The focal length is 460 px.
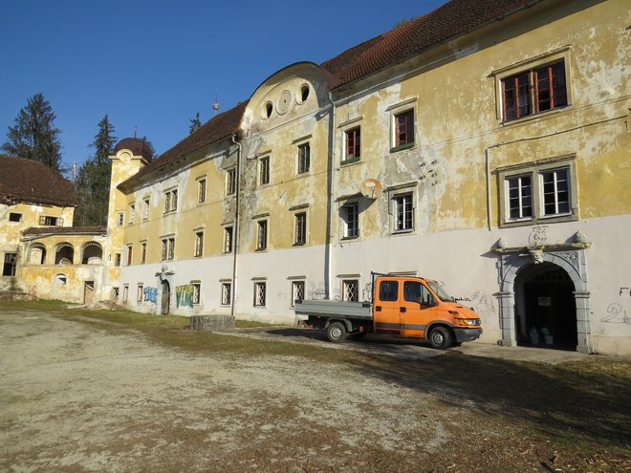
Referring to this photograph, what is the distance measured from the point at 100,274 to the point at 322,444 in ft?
117

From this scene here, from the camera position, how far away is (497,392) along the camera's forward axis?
807 centimetres

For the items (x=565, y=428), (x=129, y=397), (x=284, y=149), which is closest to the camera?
(x=565, y=428)

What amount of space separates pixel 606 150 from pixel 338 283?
34.8 ft

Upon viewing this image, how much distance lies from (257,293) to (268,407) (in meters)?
16.9

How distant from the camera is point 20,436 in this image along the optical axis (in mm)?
5250

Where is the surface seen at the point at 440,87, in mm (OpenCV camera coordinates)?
(4600, -5499, 17016)

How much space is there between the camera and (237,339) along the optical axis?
15.3 metres

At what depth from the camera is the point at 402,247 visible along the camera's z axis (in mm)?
17312

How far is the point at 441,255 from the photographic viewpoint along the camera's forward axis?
16.1m

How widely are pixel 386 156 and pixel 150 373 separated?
1266 cm

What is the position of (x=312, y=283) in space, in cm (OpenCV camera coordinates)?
(-15, 208, 2053)

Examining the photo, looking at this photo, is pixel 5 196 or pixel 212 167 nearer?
pixel 212 167

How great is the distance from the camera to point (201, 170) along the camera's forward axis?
95.1 ft

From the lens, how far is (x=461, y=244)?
1563 centimetres

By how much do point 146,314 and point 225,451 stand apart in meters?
26.9

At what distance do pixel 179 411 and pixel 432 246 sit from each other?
469 inches

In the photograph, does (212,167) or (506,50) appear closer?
(506,50)

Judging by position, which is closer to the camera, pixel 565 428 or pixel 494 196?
pixel 565 428

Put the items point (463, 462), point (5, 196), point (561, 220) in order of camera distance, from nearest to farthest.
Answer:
point (463, 462) → point (561, 220) → point (5, 196)

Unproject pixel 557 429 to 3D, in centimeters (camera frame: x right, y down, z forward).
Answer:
(310, 247, 590)

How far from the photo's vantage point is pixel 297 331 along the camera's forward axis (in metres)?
18.6

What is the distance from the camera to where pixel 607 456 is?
16.3 ft
